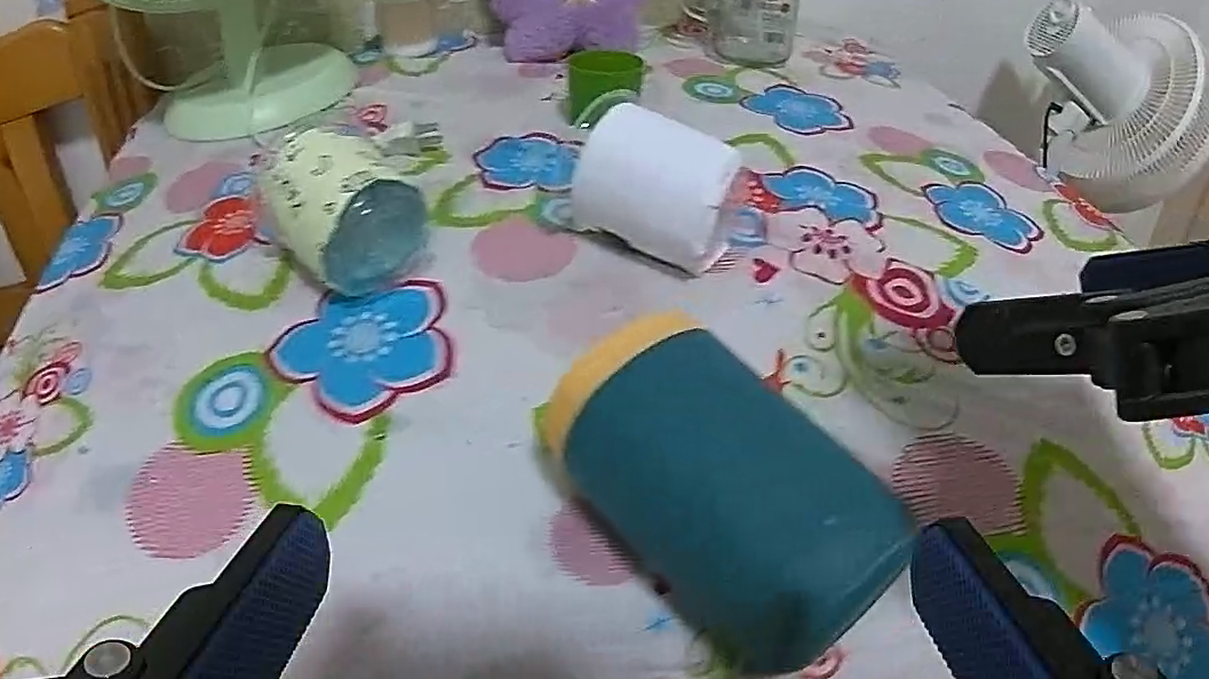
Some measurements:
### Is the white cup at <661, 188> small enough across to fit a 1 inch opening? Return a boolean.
false

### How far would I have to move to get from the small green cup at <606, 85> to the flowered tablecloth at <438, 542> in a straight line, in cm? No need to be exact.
32

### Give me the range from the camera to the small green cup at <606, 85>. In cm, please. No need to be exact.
44

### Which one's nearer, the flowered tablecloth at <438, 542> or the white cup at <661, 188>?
flowered tablecloth

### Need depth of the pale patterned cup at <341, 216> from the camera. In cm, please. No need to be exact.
28

